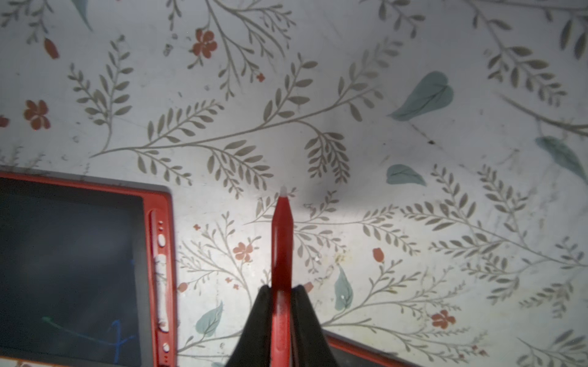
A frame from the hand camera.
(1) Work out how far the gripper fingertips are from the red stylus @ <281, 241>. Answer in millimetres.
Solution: 28
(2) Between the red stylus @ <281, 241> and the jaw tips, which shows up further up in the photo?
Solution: the red stylus @ <281, 241>
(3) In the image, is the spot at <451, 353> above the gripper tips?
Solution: no
